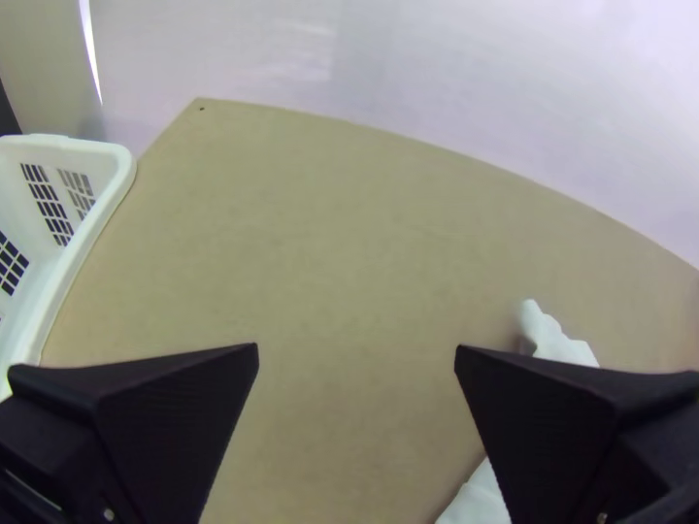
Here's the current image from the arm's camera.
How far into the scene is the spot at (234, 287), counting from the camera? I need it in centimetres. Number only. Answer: 24.3
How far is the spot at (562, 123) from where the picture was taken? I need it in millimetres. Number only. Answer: 410
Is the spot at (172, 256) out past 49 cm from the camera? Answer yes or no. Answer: No.
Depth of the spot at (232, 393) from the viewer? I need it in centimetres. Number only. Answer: 8.7
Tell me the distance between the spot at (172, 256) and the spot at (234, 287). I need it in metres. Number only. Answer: 0.064
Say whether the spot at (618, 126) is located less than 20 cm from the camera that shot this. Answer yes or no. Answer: No.
